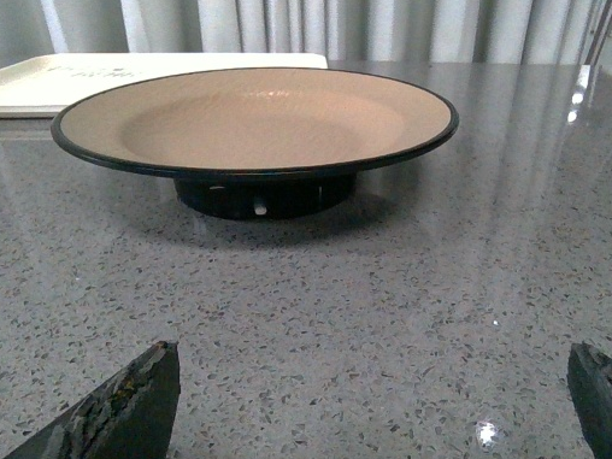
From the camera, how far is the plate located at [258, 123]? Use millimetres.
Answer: 347 mm.
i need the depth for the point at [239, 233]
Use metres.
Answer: The depth is 0.250 m.
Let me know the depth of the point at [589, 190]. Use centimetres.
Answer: 29.6 cm from the camera.
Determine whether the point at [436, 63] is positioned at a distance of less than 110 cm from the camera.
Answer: Yep
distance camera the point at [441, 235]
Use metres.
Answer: The depth is 0.245 m.
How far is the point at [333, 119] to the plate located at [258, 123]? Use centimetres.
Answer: Around 5.3 cm, point to point.
